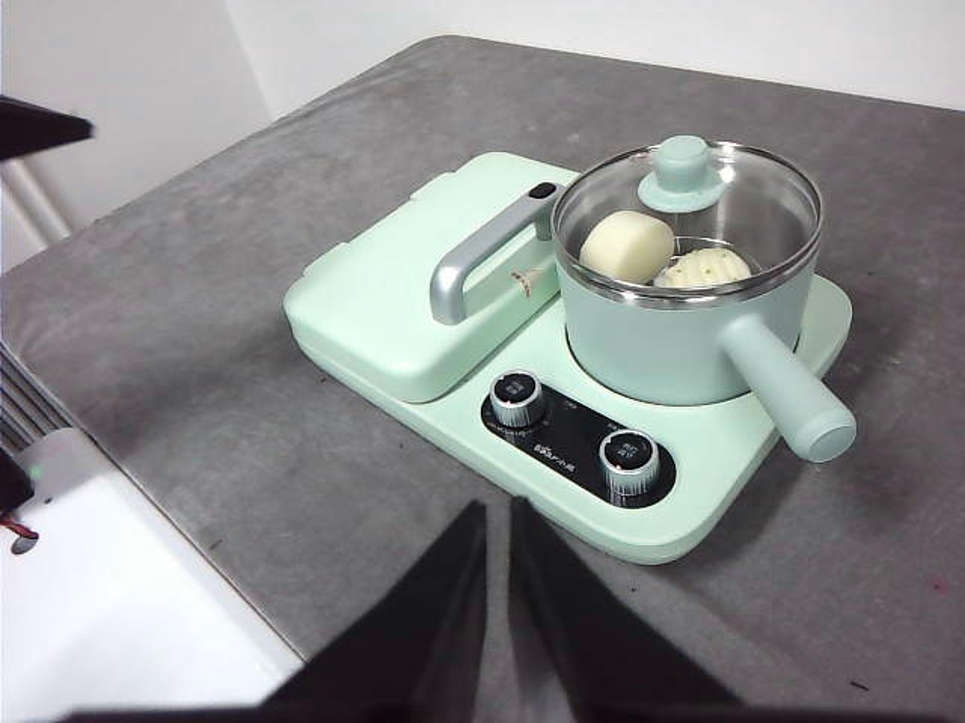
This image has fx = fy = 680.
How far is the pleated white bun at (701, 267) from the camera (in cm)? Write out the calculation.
Actual span ≈ 4.8 cm
Edge pixels: (663, 272), (747, 263)
Span in pixels = √((747 - 663)² + (272 - 263)²) = 84 px
Depth = focal length · actual span / span in pixels = 680 · 4.8 / 84 = 38.9 cm
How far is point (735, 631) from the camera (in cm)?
37.3
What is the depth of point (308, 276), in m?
0.532
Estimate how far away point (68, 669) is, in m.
0.425
